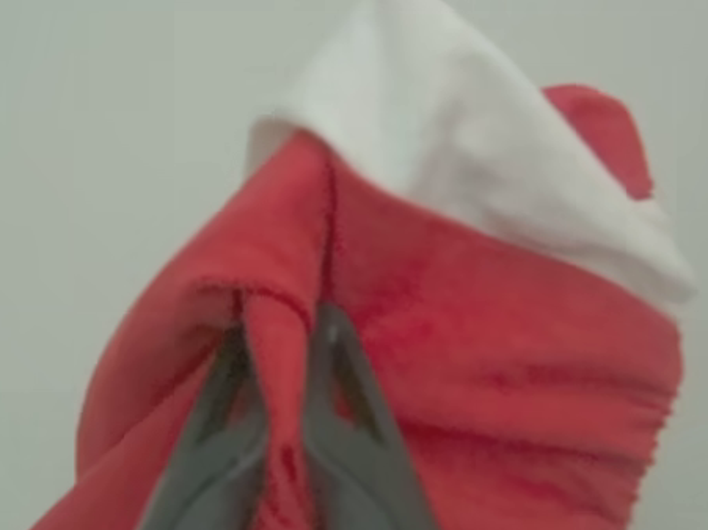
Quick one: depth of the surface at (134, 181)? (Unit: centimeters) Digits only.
33.6

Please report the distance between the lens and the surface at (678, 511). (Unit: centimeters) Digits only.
41.9

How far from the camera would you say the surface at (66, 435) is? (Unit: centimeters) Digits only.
35.8

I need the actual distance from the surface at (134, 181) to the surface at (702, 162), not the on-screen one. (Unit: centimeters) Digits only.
26.2

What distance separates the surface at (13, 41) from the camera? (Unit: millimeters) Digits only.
319

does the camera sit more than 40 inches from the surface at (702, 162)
no

